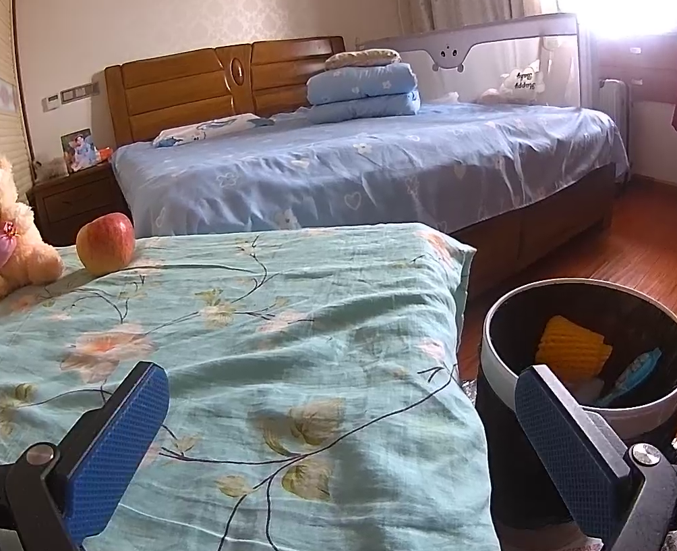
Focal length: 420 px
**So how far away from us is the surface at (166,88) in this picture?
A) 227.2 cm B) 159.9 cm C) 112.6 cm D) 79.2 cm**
A

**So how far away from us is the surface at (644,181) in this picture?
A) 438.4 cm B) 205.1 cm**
B

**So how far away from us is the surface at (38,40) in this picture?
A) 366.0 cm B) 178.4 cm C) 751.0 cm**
B

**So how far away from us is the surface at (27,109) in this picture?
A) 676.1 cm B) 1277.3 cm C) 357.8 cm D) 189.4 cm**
D

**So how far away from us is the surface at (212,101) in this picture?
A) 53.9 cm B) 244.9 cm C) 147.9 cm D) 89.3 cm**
B

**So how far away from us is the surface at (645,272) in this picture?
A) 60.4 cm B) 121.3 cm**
B

